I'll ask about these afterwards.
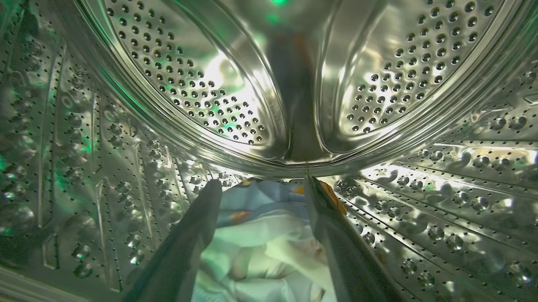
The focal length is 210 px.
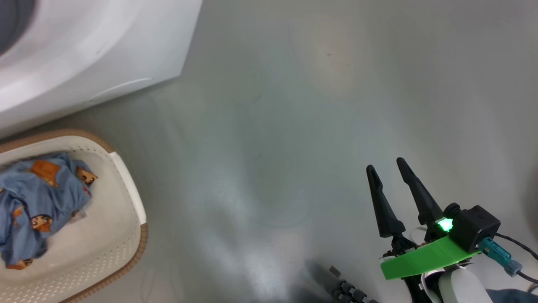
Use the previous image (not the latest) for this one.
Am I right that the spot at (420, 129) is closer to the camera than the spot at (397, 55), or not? No
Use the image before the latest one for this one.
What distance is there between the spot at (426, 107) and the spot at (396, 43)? 9.4 cm
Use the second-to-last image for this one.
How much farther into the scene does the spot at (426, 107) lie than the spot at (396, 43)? 3.6 cm
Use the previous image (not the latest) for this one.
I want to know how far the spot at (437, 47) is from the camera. 21.7 cm
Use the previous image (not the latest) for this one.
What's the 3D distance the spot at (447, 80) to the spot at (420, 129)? 6.5 cm
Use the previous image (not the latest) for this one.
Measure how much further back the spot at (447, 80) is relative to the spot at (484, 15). 4.2 cm
